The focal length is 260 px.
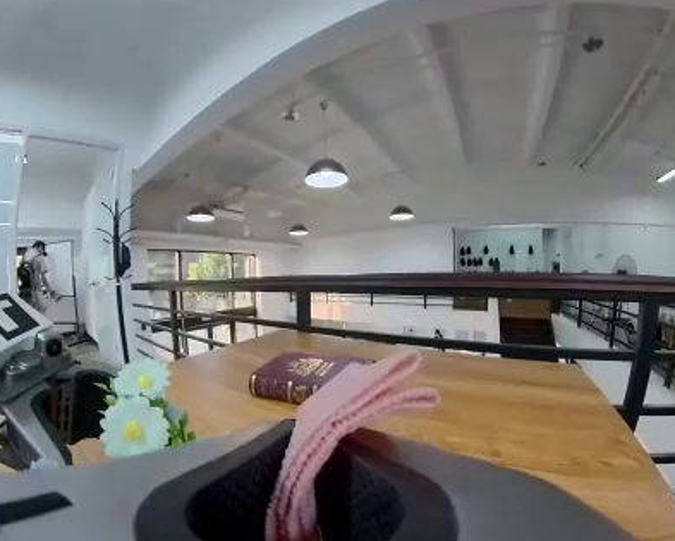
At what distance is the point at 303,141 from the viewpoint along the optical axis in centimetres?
419.1

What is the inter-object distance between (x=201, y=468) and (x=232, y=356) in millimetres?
689

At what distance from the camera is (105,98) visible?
66.99 inches

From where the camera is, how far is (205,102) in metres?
1.423

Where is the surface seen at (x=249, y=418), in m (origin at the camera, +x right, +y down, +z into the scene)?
(-0.140, 0.240, 0.368)

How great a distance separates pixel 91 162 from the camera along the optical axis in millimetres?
2026

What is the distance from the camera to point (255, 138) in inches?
149.67

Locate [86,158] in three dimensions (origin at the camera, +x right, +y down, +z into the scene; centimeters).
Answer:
(-257.0, -125.9, 193.2)

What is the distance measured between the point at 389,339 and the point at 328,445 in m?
0.870

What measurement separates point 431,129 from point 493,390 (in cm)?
460.9

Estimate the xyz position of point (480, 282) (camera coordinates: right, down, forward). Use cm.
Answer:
(43.1, 3.0, 74.7)

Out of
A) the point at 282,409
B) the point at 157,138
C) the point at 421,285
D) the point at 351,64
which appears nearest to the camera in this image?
the point at 282,409

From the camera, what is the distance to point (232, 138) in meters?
3.710

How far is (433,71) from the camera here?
2842mm

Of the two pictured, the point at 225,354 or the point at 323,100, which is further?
the point at 323,100

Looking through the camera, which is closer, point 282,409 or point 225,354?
point 282,409

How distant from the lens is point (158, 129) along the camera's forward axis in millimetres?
1816

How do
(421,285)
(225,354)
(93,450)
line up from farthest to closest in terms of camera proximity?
(421,285) > (225,354) > (93,450)

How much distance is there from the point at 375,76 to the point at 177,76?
2.346m

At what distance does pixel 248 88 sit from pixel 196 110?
0.468 metres

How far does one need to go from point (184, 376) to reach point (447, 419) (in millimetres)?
546

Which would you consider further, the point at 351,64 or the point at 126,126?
the point at 351,64

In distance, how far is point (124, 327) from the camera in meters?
1.777
